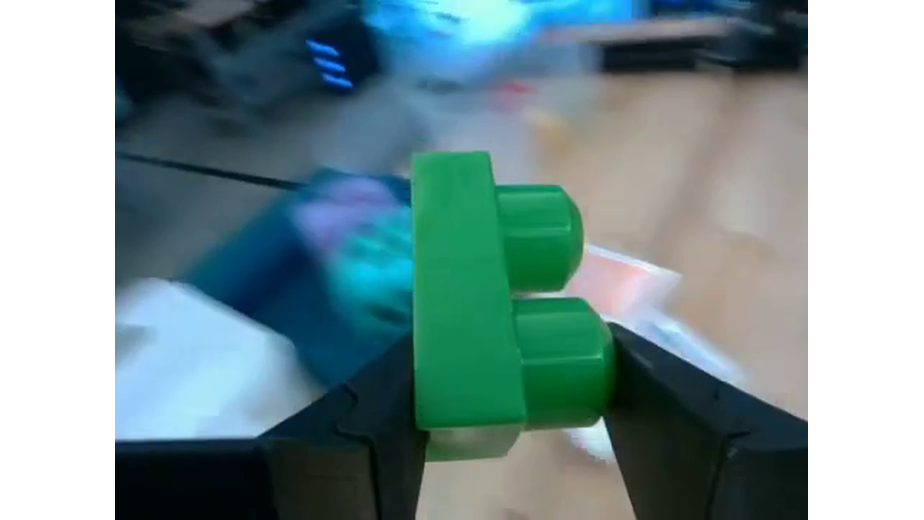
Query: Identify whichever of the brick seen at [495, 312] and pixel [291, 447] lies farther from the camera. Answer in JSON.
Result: {"estimate": "brick seen at [495, 312]"}
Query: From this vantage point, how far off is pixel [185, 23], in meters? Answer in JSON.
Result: {"estimate_m": 3.05}
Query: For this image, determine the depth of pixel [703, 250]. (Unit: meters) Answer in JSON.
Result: {"estimate_m": 0.36}
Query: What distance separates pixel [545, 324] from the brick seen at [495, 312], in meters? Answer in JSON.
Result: {"estimate_m": 0.01}
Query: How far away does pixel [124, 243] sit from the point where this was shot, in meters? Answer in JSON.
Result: {"estimate_m": 2.80}
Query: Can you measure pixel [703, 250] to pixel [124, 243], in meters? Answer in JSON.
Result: {"estimate_m": 3.27}
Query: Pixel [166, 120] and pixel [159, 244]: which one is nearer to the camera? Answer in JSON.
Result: {"estimate": "pixel [159, 244]"}
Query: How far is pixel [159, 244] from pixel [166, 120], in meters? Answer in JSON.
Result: {"estimate_m": 2.05}
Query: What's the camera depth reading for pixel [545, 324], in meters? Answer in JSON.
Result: {"estimate_m": 0.09}
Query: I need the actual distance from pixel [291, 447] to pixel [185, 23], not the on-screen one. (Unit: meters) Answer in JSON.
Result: {"estimate_m": 3.81}
